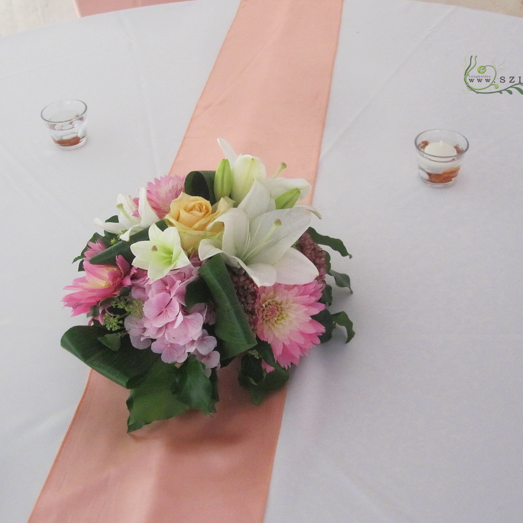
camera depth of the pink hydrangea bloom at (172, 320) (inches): 27.4
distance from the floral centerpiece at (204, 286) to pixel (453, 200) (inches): 17.5
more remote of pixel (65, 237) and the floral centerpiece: pixel (65, 237)
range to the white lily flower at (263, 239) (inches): 28.4
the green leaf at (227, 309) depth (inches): 27.4
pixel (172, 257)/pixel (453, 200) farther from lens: pixel (453, 200)
